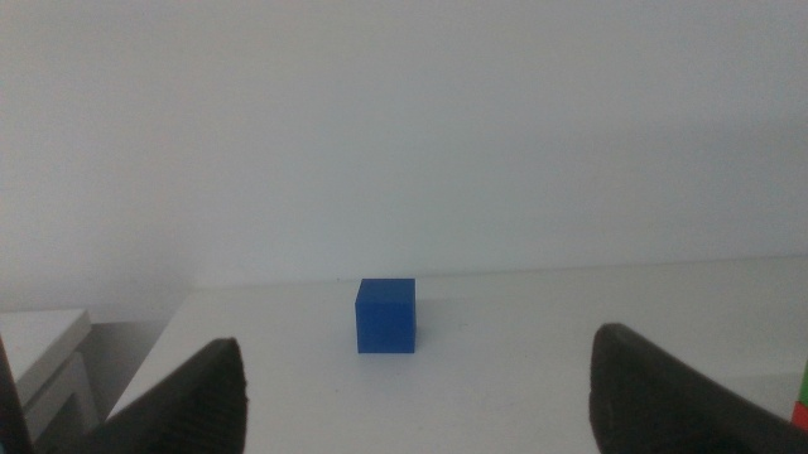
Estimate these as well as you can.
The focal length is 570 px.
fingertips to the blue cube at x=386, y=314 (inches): 15.2
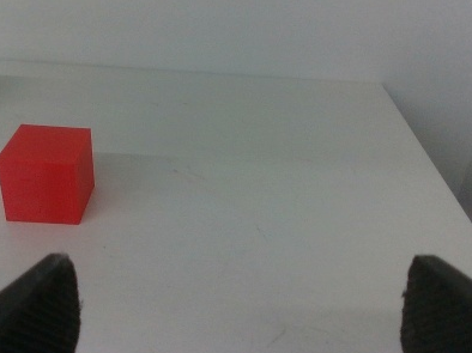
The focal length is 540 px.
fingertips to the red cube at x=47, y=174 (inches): 10.5
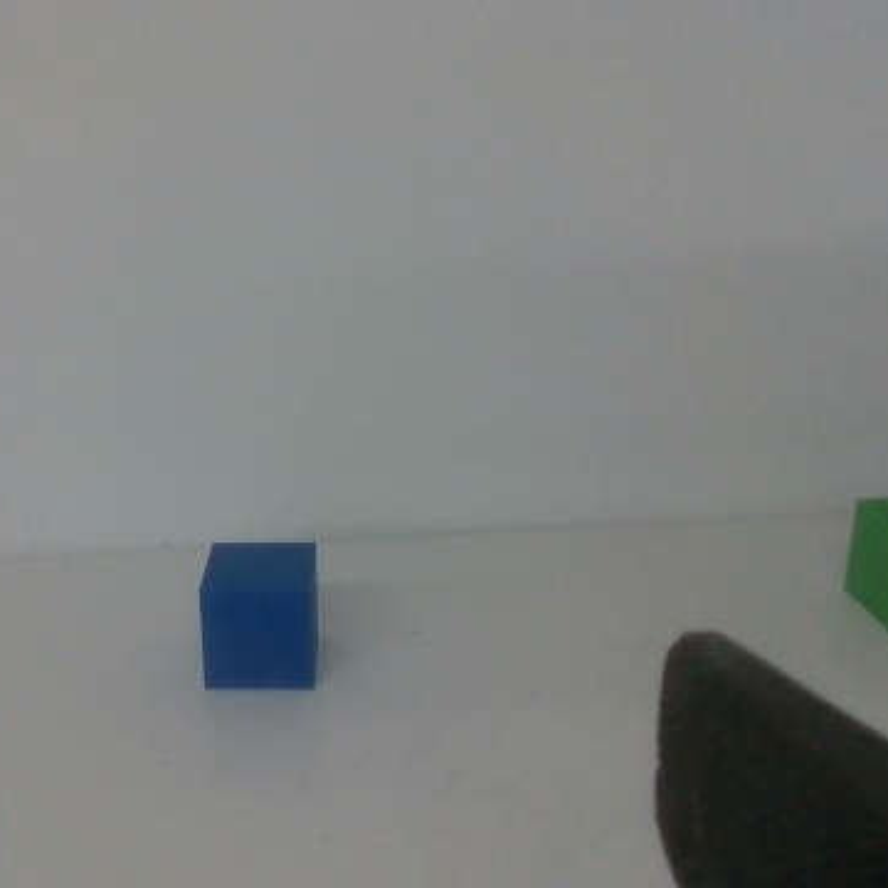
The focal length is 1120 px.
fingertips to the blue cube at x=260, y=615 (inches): 15.2
